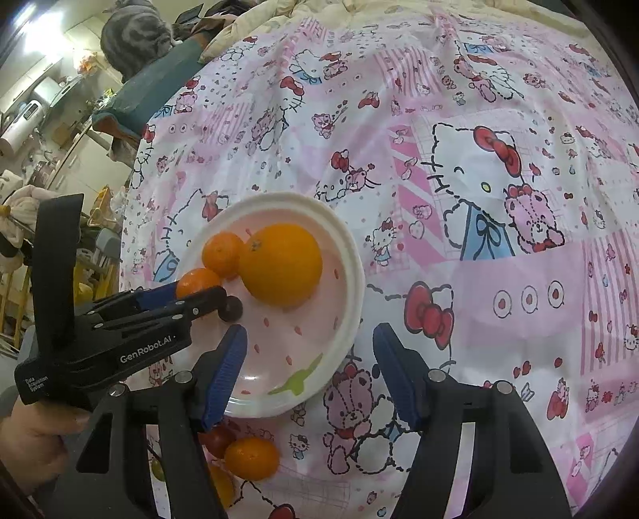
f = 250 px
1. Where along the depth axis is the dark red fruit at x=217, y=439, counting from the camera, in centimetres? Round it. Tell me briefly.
Close to 16 cm.
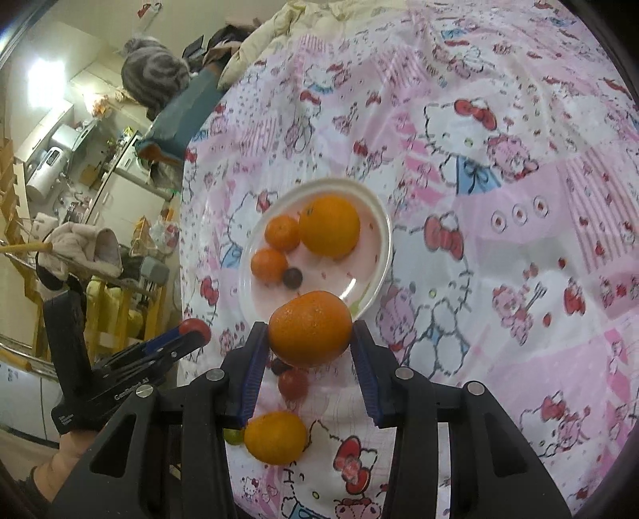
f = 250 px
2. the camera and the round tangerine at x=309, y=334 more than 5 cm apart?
Yes
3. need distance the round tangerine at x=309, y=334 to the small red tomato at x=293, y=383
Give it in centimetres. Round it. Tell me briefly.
15 cm or so.
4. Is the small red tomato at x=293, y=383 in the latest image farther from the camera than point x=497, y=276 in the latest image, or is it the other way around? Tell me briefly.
Farther: the small red tomato at x=293, y=383 in the latest image
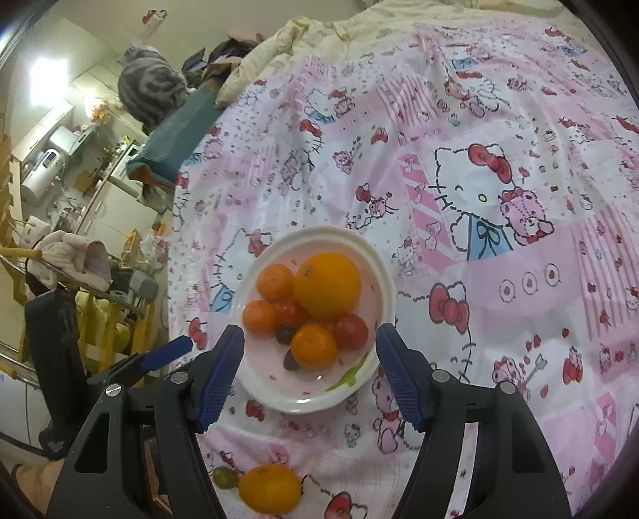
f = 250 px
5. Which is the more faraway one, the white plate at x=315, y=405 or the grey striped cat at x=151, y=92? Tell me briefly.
The grey striped cat is further away.
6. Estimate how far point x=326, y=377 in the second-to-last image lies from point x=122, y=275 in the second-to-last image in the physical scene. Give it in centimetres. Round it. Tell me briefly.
Roughly 233 cm.
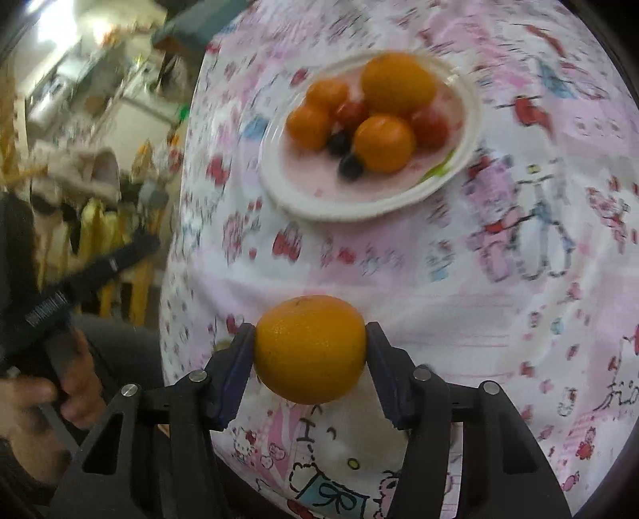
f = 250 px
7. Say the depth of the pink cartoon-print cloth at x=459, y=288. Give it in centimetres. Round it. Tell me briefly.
Roughly 12 cm.
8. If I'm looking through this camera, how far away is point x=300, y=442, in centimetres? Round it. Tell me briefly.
Point x=300, y=442 sits about 14 cm away.
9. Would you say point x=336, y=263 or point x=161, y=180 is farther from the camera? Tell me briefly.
It's point x=161, y=180.
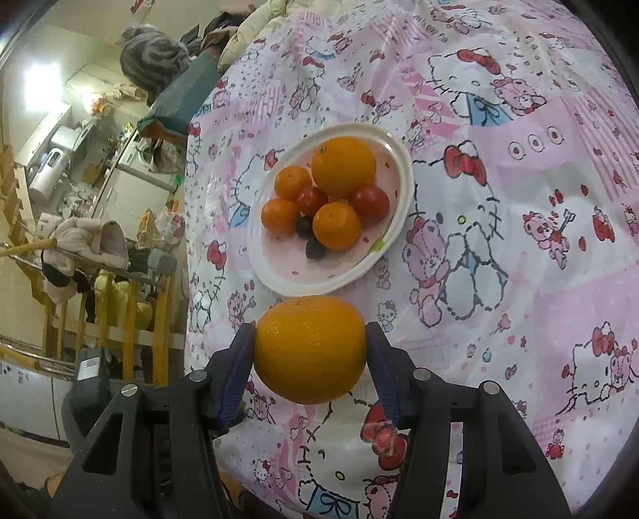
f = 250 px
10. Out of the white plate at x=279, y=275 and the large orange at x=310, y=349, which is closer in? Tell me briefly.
It looks like the large orange is nearer.
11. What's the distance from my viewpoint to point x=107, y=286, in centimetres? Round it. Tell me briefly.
The depth is 131 cm.
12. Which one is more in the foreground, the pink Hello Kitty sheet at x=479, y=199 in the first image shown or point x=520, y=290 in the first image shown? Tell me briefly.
It looks like point x=520, y=290 in the first image shown is nearer.
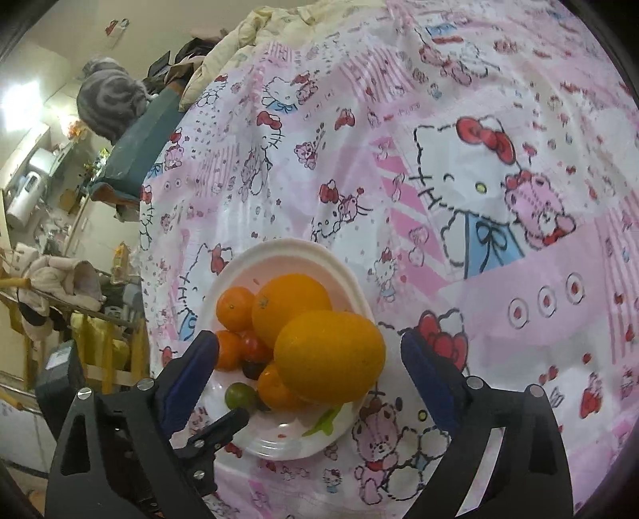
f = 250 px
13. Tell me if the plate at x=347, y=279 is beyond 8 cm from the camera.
Yes
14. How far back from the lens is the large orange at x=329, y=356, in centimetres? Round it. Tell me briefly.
Looks like 11 cm.
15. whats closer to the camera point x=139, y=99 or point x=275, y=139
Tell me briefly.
That would be point x=275, y=139.
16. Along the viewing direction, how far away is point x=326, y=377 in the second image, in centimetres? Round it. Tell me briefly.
22 cm or so.
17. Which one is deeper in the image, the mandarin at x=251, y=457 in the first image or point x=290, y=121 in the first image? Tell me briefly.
Point x=290, y=121 in the first image is farther.
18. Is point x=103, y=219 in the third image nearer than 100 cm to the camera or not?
No
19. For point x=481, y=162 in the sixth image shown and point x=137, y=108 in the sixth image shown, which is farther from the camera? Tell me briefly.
Point x=137, y=108 in the sixth image shown, by depth.
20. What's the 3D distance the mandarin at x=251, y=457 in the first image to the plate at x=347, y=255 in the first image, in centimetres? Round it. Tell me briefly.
Close to 17 cm.
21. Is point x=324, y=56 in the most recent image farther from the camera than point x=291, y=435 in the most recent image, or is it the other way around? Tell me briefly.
Point x=324, y=56 in the most recent image, it's more distant.
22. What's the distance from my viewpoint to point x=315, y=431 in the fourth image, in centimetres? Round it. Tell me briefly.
Around 14 cm.
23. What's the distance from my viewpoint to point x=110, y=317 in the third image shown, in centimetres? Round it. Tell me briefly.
Point x=110, y=317 in the third image shown sits about 121 cm away.
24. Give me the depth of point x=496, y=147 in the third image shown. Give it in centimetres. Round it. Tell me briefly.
I'd estimate 18 cm.
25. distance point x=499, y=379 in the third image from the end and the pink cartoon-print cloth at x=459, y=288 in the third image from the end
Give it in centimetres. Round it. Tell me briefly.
My estimate is 6 cm.
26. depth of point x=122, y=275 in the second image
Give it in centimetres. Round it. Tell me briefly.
Close to 178 cm.
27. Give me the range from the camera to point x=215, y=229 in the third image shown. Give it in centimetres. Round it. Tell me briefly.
It's 40 cm away.
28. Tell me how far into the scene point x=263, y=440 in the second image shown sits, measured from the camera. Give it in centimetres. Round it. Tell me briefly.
18 cm, roughly.
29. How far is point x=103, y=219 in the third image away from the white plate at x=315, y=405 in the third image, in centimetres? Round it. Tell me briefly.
~258 cm
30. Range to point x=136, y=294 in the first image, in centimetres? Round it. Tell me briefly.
Its depth is about 18 cm.
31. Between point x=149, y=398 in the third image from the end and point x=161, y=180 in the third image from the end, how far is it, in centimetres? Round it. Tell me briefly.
They're about 212 cm apart.
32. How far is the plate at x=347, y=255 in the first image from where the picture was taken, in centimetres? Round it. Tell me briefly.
Depth: 18 cm.
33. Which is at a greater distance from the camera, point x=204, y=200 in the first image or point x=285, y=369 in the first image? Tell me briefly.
Point x=204, y=200 in the first image is farther.
